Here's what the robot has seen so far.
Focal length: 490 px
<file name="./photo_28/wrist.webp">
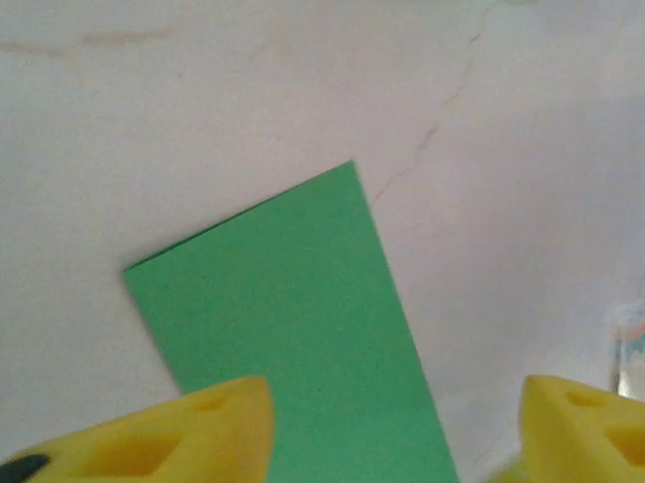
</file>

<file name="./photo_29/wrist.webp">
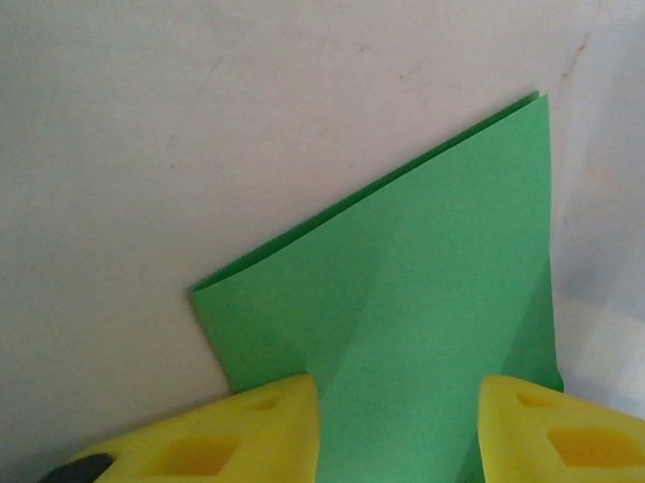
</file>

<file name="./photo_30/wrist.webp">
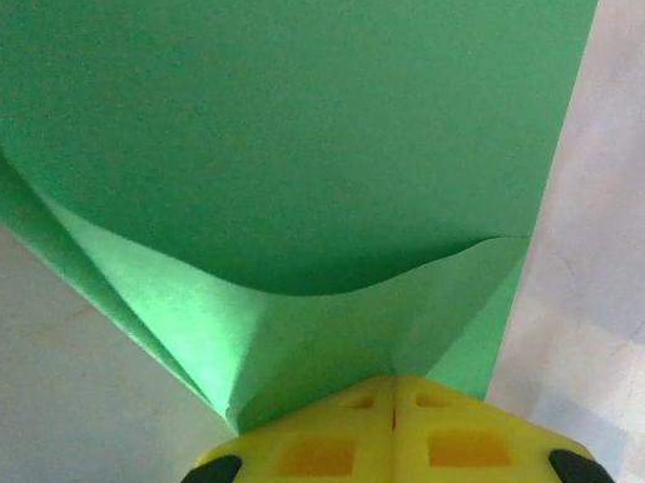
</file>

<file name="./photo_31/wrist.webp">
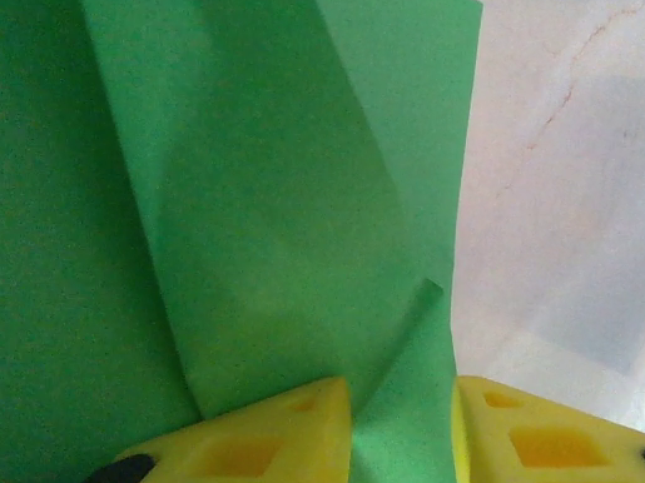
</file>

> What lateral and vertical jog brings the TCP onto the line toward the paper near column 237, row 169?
left 2.2 cm / up 4.9 cm
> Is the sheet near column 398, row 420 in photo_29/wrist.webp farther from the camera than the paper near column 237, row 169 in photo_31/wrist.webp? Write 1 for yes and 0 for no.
1
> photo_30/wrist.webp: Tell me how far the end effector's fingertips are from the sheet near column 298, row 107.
about 5.9 cm
